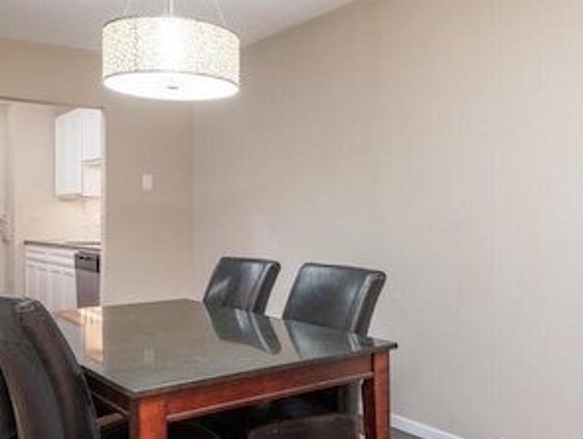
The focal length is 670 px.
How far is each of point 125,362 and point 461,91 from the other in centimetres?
201

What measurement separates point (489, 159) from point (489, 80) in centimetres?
35

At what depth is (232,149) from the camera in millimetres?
4834

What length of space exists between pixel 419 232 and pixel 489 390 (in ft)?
2.70

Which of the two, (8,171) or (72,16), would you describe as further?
(8,171)

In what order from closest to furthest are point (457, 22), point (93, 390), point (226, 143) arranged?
point (93, 390)
point (457, 22)
point (226, 143)

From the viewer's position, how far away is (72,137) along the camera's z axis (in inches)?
255

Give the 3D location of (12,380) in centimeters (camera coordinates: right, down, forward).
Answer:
(-71, 41, 176)

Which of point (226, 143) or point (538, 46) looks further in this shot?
point (226, 143)

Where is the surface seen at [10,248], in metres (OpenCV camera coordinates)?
(-2.77, 0.29, 6.83)

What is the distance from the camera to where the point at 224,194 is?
16.2 feet

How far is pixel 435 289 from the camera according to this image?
3.22 metres

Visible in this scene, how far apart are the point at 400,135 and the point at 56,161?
177 inches

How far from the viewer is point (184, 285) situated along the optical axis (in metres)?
5.30

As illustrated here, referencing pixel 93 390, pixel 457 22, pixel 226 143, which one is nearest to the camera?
pixel 93 390

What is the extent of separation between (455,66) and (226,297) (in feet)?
5.02

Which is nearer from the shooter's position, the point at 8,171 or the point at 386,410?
the point at 386,410

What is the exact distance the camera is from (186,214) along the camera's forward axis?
530cm

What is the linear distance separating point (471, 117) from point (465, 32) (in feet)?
1.31

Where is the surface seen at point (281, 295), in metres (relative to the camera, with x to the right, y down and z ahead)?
(-0.06, 0.49, 4.31)

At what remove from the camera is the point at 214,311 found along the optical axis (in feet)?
9.29

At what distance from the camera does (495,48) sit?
2.93 m

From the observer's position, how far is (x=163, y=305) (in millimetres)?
3012
